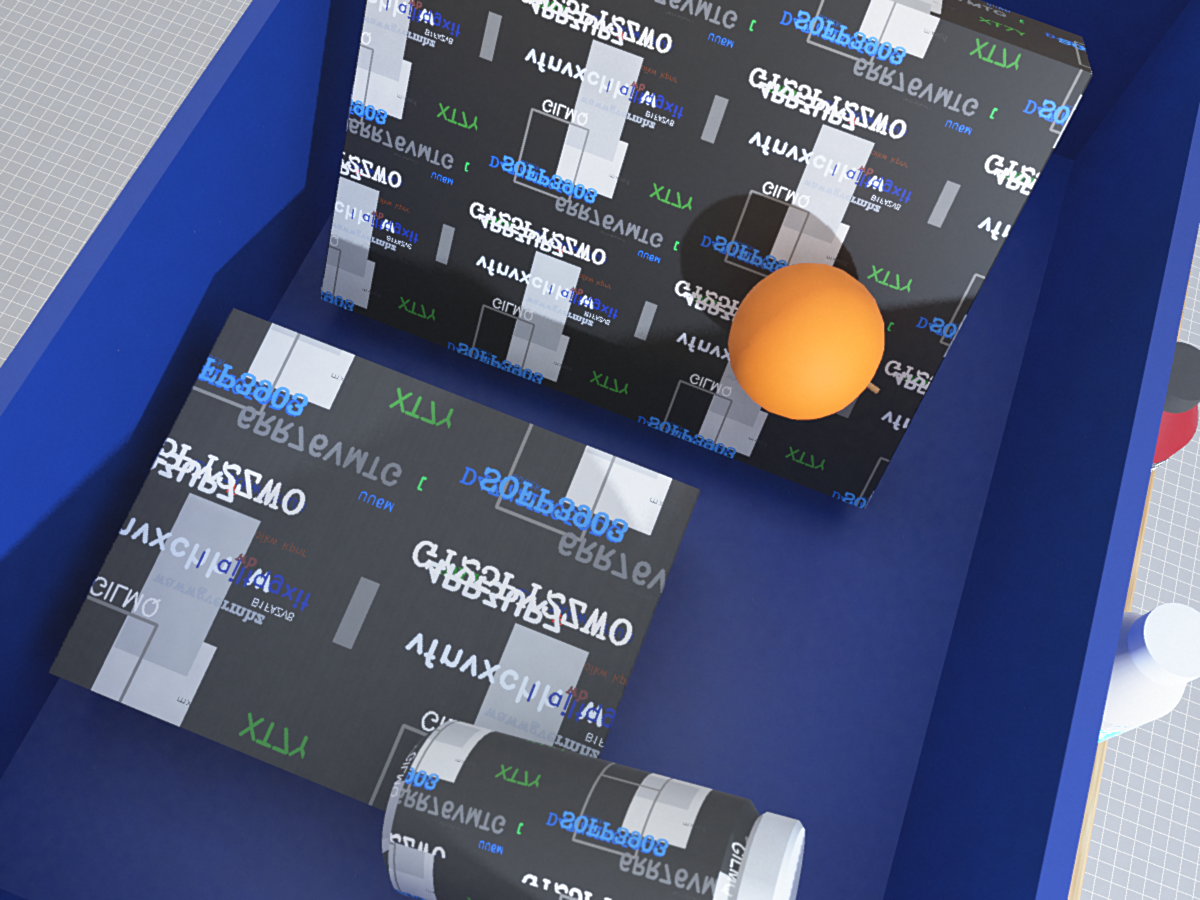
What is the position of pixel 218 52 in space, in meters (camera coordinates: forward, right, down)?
(0.495, -0.154, -0.161)

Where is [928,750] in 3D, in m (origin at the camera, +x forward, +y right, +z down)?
(0.566, 0.152, 0.139)

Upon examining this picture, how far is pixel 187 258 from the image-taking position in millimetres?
516

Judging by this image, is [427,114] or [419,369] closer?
[427,114]

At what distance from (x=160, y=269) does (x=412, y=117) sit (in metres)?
0.13

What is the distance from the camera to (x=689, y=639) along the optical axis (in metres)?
0.59

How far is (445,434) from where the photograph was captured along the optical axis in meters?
0.52

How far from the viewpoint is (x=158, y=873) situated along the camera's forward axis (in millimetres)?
522

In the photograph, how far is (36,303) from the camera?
1437mm

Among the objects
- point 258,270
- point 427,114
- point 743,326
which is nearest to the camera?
point 743,326

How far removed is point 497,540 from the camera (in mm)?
513

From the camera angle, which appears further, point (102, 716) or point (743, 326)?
point (102, 716)

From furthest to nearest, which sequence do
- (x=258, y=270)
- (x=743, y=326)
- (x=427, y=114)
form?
(x=258, y=270) > (x=427, y=114) > (x=743, y=326)

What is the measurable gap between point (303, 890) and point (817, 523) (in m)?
0.30

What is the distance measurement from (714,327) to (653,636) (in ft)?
0.49

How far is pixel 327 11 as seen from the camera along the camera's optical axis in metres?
0.56

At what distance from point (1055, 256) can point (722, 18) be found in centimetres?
29.3

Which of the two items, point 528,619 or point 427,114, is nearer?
point 528,619

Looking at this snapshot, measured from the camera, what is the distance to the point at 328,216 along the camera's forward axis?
66.3 centimetres

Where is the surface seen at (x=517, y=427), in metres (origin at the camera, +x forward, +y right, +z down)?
(0.526, -0.035, -0.010)

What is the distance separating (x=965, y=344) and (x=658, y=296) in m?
0.21

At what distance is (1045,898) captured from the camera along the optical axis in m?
0.39

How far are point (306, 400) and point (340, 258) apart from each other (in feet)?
0.33
